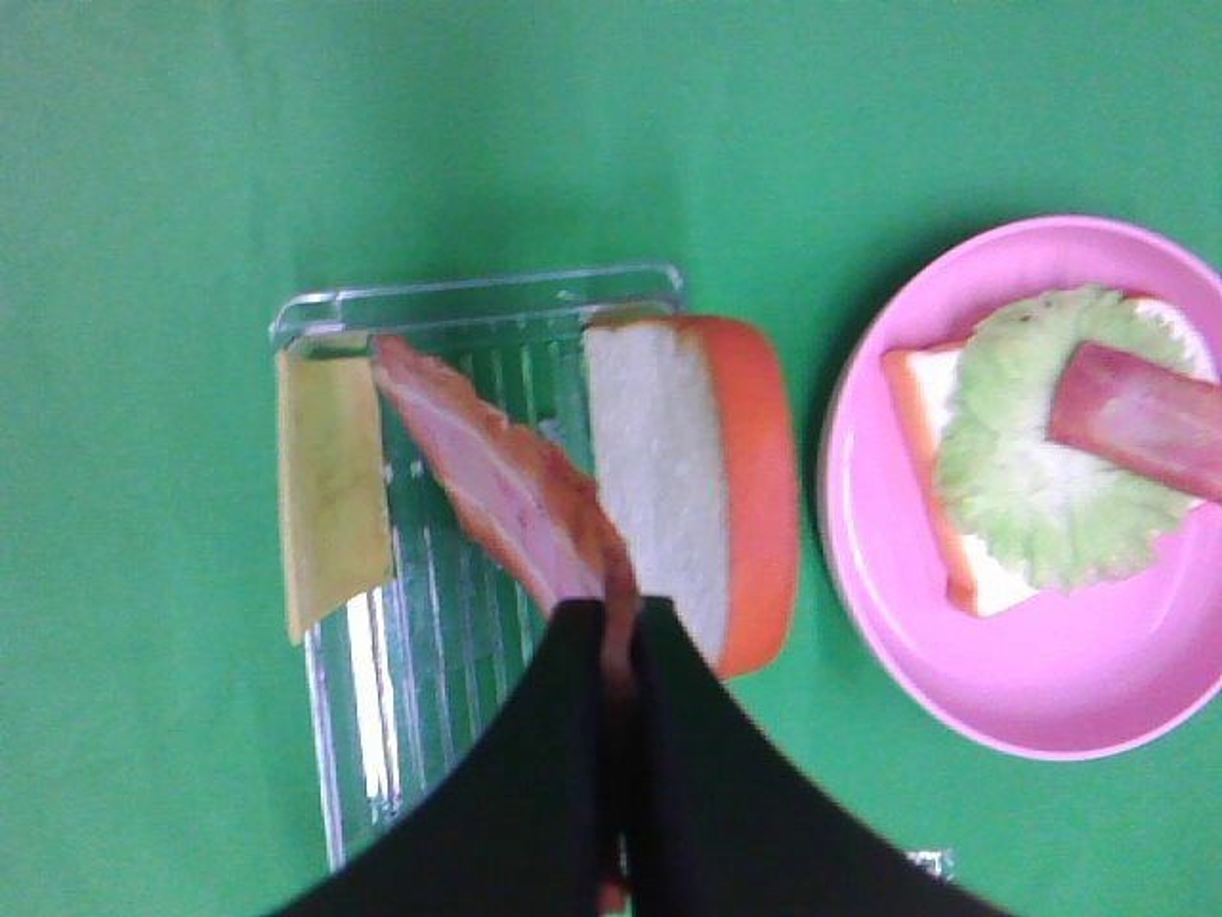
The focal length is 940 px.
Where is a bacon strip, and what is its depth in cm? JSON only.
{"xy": [1142, 415], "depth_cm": 37.4}
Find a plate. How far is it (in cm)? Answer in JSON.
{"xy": [1089, 673], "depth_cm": 39.5}
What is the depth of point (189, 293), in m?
0.334
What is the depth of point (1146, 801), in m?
0.411
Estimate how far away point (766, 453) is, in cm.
23.4
